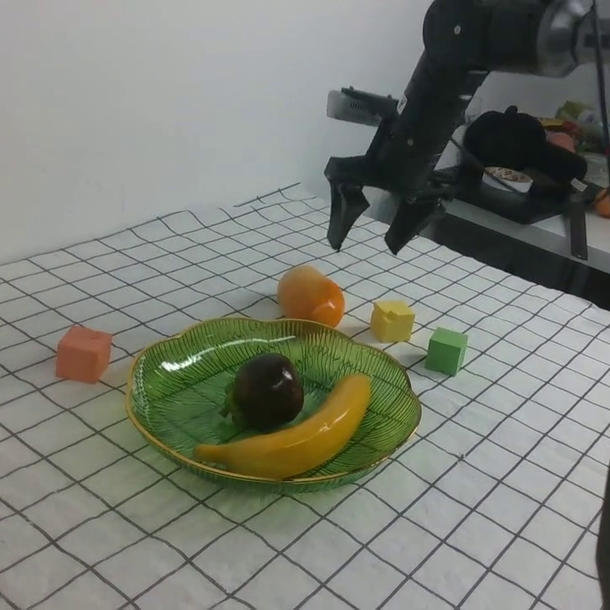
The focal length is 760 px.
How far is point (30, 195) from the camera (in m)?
0.892
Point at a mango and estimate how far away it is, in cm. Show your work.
Pixel: (311, 297)
Edges: (278, 287), (345, 301)
Size in pixels = √((345 − 278)² + (301 − 287)²) = 68 px
Physical size ≈ 7.6 cm
Distance = focal length × physical size / size in pixels = 760 × 7.6 / 68 = 84.9 cm
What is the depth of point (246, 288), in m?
0.966
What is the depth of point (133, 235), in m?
1.063
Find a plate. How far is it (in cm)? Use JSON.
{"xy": [178, 380], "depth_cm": 70.8}
